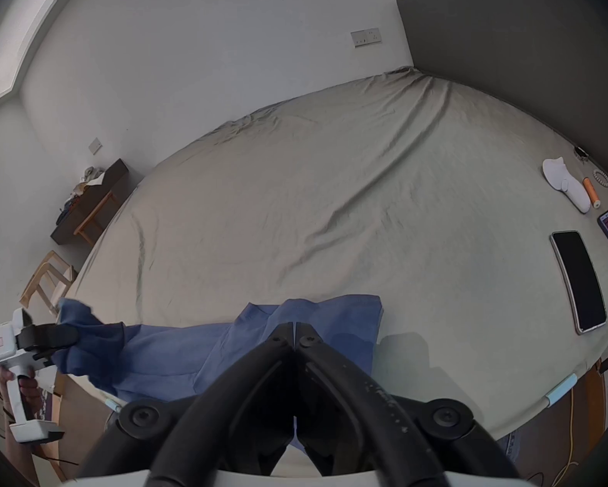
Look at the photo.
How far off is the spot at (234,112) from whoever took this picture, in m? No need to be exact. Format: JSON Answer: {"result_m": 1.19}
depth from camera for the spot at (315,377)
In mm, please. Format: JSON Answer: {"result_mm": 70}
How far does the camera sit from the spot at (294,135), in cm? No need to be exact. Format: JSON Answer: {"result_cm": 68}
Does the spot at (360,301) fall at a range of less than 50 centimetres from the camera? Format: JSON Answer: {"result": true}
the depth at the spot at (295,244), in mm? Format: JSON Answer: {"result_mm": 351}
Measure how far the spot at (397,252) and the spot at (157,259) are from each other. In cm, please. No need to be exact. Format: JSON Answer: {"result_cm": 54}
